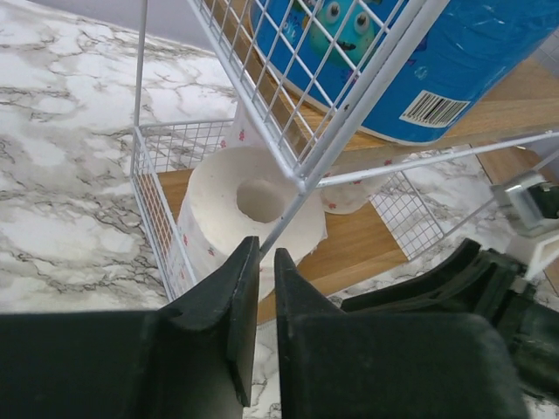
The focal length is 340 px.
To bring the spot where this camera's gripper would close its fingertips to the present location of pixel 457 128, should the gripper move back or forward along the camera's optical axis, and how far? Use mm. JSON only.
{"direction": "forward", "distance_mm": 19}

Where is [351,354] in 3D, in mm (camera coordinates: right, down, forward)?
(6, 13, 31)

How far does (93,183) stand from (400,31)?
13.93 inches

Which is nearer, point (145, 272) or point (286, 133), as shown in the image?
point (286, 133)

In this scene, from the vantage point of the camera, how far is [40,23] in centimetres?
45.0

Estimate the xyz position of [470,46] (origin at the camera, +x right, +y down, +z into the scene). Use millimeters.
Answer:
(58, -51, 104)

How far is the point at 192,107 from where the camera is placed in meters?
0.470

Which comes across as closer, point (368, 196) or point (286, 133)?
point (286, 133)

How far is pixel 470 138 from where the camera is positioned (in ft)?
0.575

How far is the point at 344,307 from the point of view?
287 mm

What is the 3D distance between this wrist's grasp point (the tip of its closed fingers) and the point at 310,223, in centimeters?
11.8

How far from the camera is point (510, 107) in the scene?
0.692 feet

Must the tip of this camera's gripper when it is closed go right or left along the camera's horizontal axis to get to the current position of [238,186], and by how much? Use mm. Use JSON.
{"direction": "left", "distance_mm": 26}

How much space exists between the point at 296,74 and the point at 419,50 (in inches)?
1.63

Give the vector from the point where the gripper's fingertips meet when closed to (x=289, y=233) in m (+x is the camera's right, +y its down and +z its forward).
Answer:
(0.012, -0.004, 0.101)

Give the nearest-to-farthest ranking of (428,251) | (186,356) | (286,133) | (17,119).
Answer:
(186,356) → (286,133) → (17,119) → (428,251)

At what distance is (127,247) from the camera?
330 mm

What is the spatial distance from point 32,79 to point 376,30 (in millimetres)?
445

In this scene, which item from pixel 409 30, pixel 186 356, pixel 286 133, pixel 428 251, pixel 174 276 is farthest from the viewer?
pixel 428 251

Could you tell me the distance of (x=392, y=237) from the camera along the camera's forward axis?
1.511 ft

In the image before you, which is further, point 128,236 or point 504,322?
point 128,236

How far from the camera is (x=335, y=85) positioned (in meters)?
0.119

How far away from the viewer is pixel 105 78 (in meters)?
0.438

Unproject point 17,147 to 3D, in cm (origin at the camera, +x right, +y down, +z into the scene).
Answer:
(-26.8, -6.7, 34.2)

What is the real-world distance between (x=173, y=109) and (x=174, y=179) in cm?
12.9

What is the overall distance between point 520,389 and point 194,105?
49.6cm

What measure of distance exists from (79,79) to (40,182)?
6.47 inches
